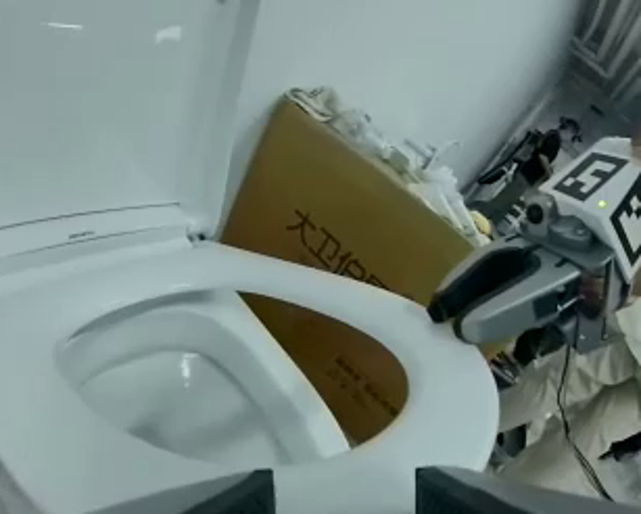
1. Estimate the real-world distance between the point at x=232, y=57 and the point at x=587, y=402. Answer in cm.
It's about 127.0 cm.
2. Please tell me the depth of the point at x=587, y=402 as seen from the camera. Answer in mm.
Estimated at 745 mm.
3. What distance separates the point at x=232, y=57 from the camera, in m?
It's about 0.415 m away.
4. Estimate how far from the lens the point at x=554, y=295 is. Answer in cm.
Around 17.9 cm.
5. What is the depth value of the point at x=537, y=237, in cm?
That's 23.7 cm.
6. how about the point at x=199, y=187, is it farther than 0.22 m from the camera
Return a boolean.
true
